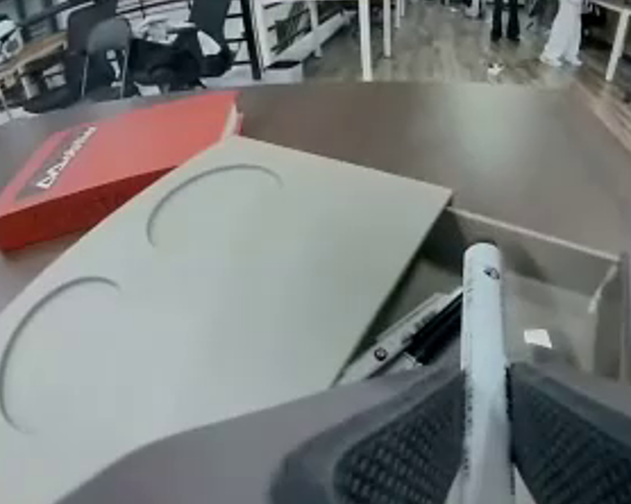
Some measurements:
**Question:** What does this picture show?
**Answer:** It shows a gripper holding a white, marker-like cylinder at an open grey box on a brown table, with a red book-like object nearby.

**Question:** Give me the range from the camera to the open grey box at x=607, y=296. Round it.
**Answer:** 13 centimeters

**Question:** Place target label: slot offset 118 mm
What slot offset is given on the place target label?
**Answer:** 118 mm

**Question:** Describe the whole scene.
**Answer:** A gripper with dark, textured fingers holds a white, marker-like cylinder over an open grey box on a brown table. The box's lid or cover panel lies to the left with two curved outlines on it, and a red book-like object sits behind it. In the background are chairs, table legs, a wooden floor and the lower legs of people.

